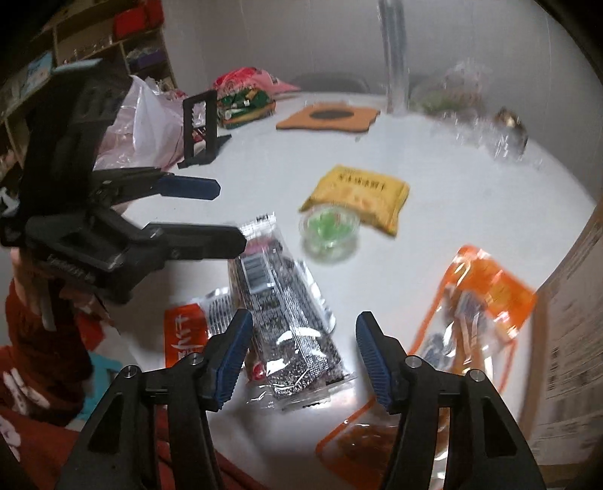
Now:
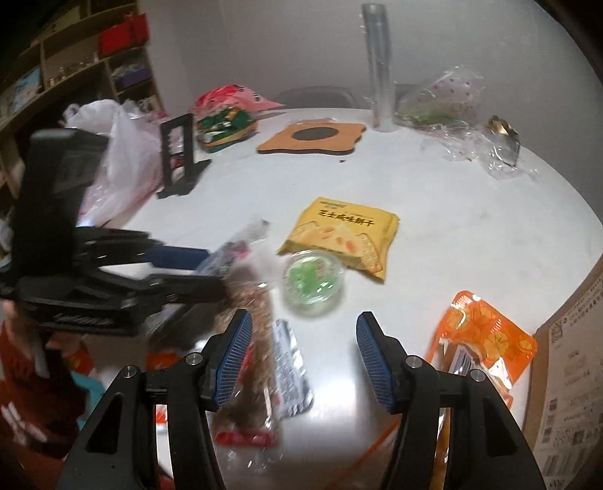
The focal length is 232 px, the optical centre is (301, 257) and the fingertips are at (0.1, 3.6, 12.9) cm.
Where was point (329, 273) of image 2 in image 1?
[346, 223]
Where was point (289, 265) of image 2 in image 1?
[309, 217]
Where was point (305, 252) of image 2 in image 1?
[325, 207]
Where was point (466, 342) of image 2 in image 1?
[471, 289]
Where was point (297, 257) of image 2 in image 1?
[317, 211]
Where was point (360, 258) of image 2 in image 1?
[374, 214]
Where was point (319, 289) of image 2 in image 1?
[337, 235]
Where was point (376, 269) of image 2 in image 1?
[389, 224]
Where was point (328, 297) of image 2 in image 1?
[345, 242]
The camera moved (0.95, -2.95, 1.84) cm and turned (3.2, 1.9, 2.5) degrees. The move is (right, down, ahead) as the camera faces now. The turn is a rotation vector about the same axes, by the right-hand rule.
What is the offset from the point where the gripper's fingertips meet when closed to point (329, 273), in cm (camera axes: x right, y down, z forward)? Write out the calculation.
Same point in image 1: (346, 223)
Lens distortion: small
With the camera's turn undone = (346, 223) rotated by (-3.2, -1.9, -2.5) degrees = (337, 235)
Disparity in y = 235 - 273 = -38 px
Pixels from centre = 235 - 257 = -22 px
Depth = (focal length · move down - pixels from centre · move ahead) / disparity = (232 · (-2.95) - (-22) · 1.84) / (-38) = (-684.4 - (-40.48)) / (-38) = -643.92 / (-38) = 16.9 cm
Right of the camera = (x - centre x) · depth / focal length = (329 - 301) · 16.9 / 232 = 2.0 cm
Down from the camera = (y - centre y) · depth / focal length = (273 - 257) · 16.9 / 232 = 1.2 cm
From the fingertips = (right, down, depth) - fingertips = (2.0, 1.2, 16.9) - (0.1, 3.6, 12.9) = (1.9, -2.4, 4.0) cm
Between the fingers? no
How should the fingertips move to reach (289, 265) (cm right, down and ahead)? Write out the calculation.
Same point in image 1: (309, 217)
Lens distortion: small
With the camera's turn undone = (309, 217) rotated by (-3.2, -1.9, -2.5) degrees = (300, 230)
Disparity in y = 230 - 265 = -35 px
Pixels from centre = 230 - 257 = -27 px
Depth = (focal length · move down - pixels from centre · move ahead) / disparity = (232 · (-2.95) - (-27) · 1.84) / (-35) = (-684.4 - (-49.68)) / (-35) = -634.72 / (-35) = 18.1 cm
Right of the camera = (x - centre x) · depth / focal length = (289 - 301) · 18.1 / 232 = -0.9 cm
Down from the camera = (y - centre y) · depth / focal length = (265 - 257) · 18.1 / 232 = 0.6 cm
From the fingertips = (right, down, depth) - fingertips = (-0.9, 0.6, 18.1) - (0.1, 3.6, 12.9) = (-1.0, -3.0, 5.2) cm
Between the fingers? no
